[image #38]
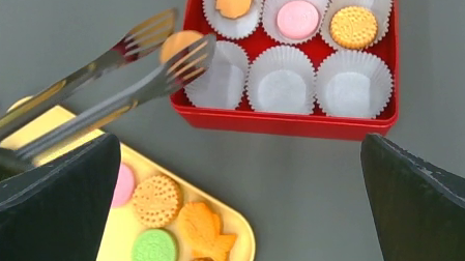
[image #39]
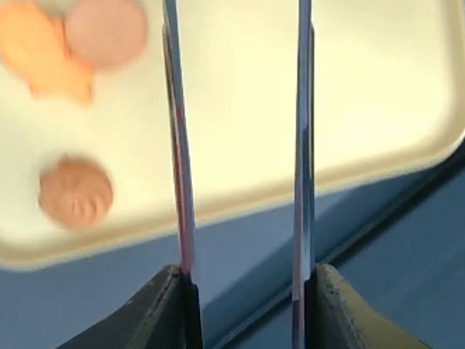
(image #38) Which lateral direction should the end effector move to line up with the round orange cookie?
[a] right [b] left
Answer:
a
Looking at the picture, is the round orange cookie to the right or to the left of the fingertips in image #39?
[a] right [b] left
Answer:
b
